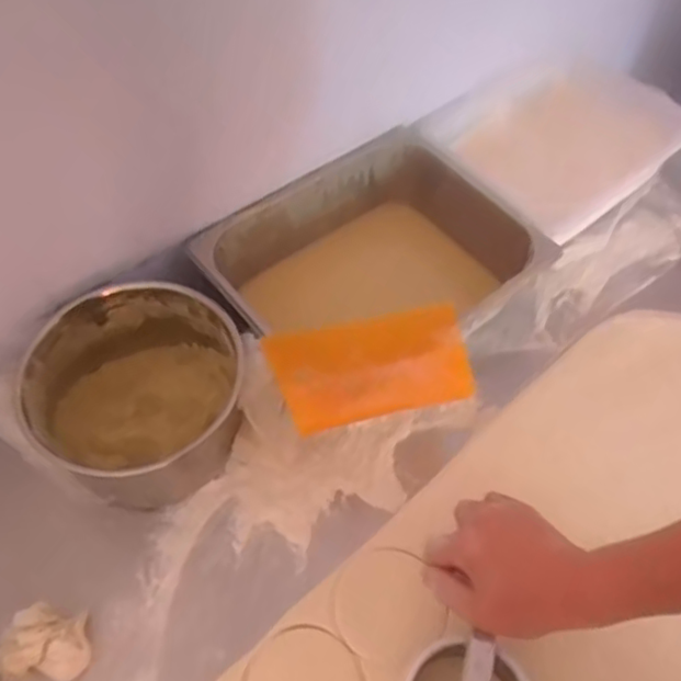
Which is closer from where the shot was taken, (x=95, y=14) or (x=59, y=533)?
(x=95, y=14)

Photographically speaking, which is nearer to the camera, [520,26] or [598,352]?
[598,352]

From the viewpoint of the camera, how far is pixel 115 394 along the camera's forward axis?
72.6cm

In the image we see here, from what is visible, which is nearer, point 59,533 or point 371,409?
point 371,409

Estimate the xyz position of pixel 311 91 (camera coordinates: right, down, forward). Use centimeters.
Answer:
(-6.9, -60.4, 167.6)

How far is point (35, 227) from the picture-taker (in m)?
0.707

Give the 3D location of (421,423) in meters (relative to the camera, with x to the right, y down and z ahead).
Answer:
(0.086, 0.087, 0.737)

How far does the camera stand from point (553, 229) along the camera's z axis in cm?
87.7

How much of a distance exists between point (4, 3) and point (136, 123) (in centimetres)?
15.5

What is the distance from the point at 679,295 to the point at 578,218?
0.523ft

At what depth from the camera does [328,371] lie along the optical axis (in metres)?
0.644

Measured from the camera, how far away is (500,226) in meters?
0.813

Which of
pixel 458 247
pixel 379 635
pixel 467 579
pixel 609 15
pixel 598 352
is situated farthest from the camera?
pixel 609 15

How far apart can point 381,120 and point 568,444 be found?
1.344 meters

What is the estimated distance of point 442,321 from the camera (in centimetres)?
67.5

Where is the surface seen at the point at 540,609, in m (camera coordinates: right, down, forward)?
(0.149, 0.200, 0.524)

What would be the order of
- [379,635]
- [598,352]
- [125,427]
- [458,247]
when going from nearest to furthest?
[379,635], [125,427], [598,352], [458,247]

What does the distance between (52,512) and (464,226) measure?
1.876 ft

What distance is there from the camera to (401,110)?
186.8cm

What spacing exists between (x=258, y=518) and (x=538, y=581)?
0.280 m

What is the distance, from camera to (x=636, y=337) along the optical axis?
30.75 inches

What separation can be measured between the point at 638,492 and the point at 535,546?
0.237 m

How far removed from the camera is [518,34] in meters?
1.586
